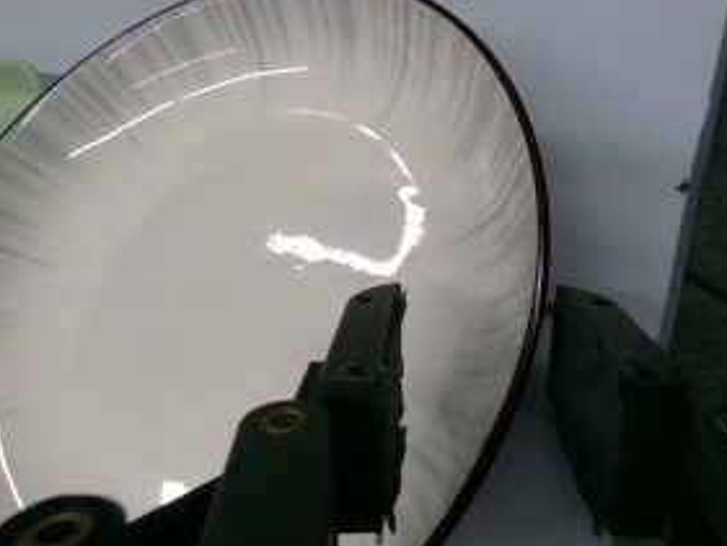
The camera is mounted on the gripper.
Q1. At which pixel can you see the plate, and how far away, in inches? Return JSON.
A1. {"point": [197, 301], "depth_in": 6}

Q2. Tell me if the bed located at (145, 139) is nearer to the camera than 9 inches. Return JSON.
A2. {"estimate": null}

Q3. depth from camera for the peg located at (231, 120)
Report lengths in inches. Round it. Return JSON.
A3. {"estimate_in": null}

